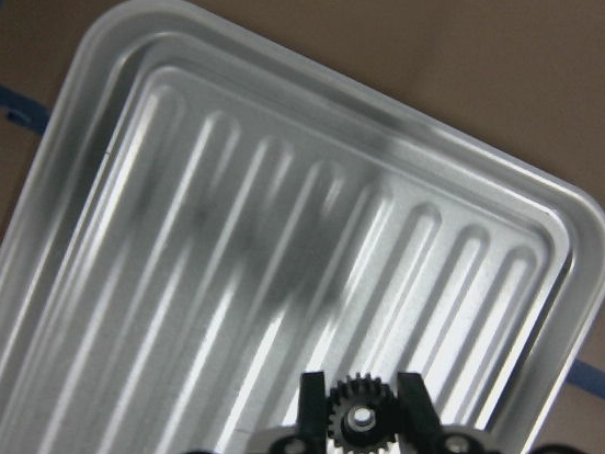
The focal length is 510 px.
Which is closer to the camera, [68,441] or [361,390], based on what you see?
[361,390]

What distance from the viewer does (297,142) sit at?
0.604 feet

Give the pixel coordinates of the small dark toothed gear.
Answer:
[355,417]

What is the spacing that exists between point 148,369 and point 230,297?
41 mm

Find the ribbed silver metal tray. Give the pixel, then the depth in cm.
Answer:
[190, 233], 18.7 cm

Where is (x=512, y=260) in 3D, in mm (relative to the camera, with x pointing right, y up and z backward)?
(80, -13, -192)

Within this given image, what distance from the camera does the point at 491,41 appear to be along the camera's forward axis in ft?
0.599

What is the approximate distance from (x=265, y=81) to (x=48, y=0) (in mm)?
79

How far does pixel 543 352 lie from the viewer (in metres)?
0.195

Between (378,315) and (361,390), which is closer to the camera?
(361,390)

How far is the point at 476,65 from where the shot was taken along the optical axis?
184 millimetres

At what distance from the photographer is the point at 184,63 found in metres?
0.179

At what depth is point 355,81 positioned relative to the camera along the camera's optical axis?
7.08 inches

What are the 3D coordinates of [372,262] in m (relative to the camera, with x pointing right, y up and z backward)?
(0.026, -0.013, -0.190)

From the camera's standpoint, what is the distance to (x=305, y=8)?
180 millimetres

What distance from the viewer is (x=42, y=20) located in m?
0.178

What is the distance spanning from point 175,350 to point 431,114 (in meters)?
0.129

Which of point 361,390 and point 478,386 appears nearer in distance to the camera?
point 361,390

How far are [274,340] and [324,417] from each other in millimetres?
66
